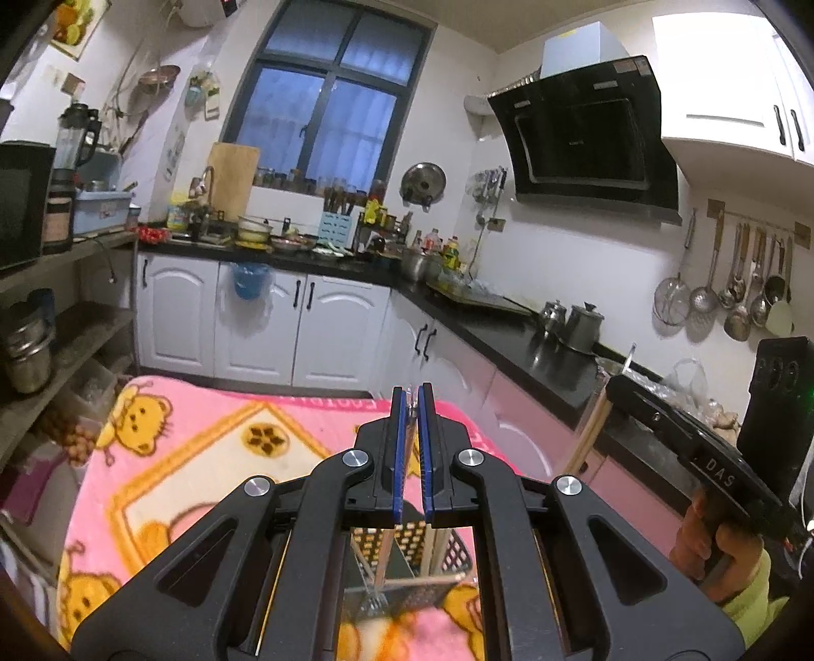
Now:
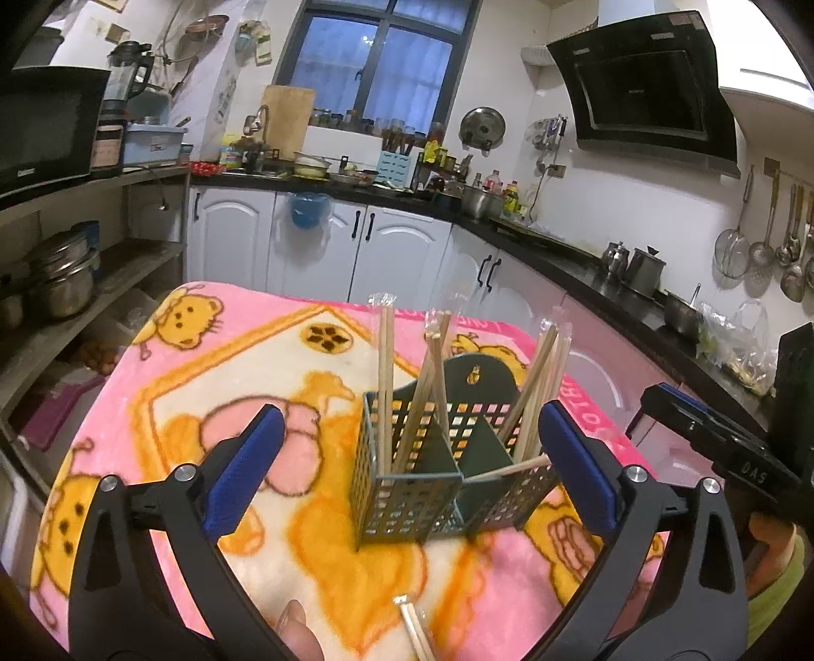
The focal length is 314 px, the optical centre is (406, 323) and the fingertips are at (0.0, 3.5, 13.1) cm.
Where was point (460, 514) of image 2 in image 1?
[385, 598]
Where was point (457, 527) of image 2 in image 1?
[382, 609]
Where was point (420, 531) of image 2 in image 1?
[351, 614]
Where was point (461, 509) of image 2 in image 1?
[386, 595]
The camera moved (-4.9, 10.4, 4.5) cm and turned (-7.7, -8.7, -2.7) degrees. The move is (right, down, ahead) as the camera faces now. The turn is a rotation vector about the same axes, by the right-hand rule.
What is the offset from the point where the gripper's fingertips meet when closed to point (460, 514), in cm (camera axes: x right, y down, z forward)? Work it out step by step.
In image 1: (385, 598)
Lens distortion: too large to triangulate
Depth by eye ≈ 25.7 cm
Right of the camera ≈ 5.1 cm
Down from the camera ≈ 18.3 cm
From the fingertips = (right, down, depth) - fingertips = (5.1, 18.3, 25.7) - (0.0, 3.5, 13.1) = (5.1, 14.8, 12.6) cm
Between the fingers? no
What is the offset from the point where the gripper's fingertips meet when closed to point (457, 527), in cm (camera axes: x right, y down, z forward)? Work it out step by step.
In image 1: (382, 609)
Lens distortion: too large to triangulate
Depth by eye ≈ 23.9 cm
Right of the camera ≈ 4.6 cm
Down from the camera ≈ 18.6 cm
From the fingertips = (right, down, depth) - fingertips = (4.6, 18.6, 23.9) - (0.0, 3.5, 13.1) = (4.6, 15.1, 10.8) cm
Between the fingers? no
